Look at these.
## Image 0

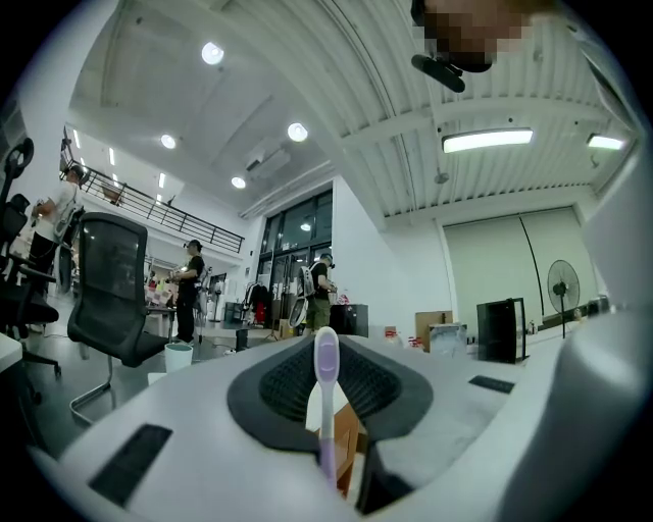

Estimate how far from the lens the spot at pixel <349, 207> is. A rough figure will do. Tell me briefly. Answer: Maybe 3.8 meters.
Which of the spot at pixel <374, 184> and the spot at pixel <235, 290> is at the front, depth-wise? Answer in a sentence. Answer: It's the spot at pixel <374, 184>.
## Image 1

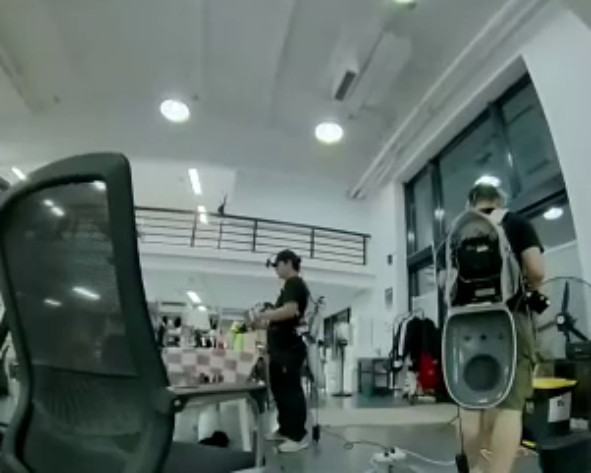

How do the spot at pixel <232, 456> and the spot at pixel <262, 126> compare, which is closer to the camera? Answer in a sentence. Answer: The nearer one is the spot at pixel <232, 456>.
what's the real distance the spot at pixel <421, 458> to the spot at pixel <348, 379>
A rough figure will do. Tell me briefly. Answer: Best guess: 4.1 meters.
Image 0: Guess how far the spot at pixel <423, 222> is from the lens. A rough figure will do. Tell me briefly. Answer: Close to 2.7 meters.
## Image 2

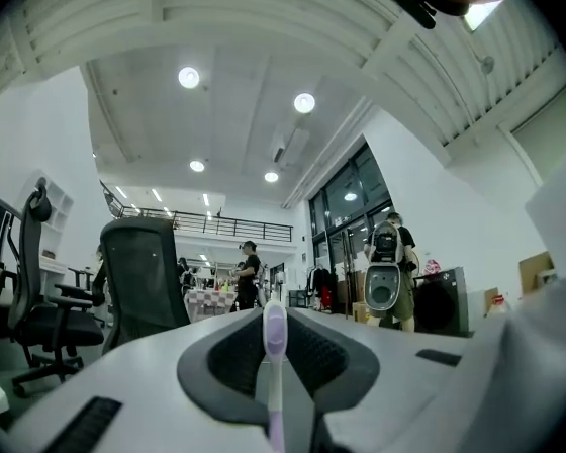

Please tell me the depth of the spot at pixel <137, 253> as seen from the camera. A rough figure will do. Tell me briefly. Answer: About 0.3 meters.
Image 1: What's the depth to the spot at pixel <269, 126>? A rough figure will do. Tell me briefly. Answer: Close to 6.5 meters.
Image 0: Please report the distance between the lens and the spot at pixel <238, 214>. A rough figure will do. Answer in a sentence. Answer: I'd say 6.2 meters.
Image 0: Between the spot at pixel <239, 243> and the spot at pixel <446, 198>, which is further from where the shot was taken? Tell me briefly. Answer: Farther: the spot at pixel <239, 243>
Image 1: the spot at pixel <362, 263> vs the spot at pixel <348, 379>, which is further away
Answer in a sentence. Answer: It's the spot at pixel <362, 263>.
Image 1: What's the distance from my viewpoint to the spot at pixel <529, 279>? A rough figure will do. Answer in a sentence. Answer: I'd say 1.1 meters.
